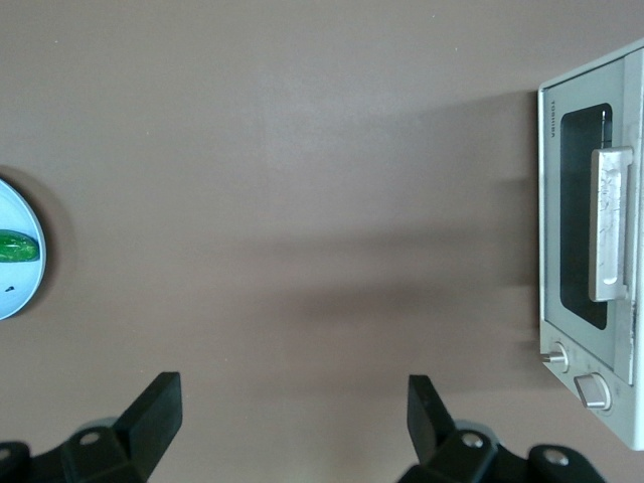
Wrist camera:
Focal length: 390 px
sideways move to the silver bar handle near (609,168):
24.5 centimeters to the right
the silver bar handle near (609,168) z distance from camera:
32.1 centimeters
vertical aim offset for the silver bar handle near (609,168), gripper frame:
9.3 centimeters up
